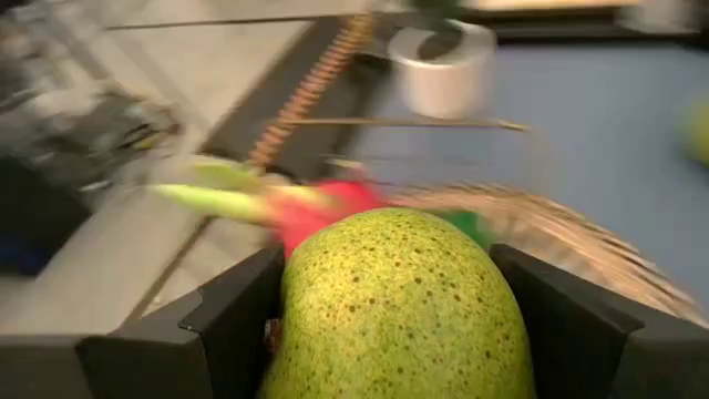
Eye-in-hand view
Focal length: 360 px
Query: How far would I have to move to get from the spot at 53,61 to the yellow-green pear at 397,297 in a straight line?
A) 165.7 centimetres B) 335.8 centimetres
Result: B
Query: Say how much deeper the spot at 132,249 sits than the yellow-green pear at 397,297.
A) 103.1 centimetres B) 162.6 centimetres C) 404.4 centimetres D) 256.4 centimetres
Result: B
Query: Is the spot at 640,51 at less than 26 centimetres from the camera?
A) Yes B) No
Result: B
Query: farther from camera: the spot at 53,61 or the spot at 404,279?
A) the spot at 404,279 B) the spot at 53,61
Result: B
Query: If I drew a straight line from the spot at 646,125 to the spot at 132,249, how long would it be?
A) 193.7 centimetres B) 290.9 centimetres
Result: A
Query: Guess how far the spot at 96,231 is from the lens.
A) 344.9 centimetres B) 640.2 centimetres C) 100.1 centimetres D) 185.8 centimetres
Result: D
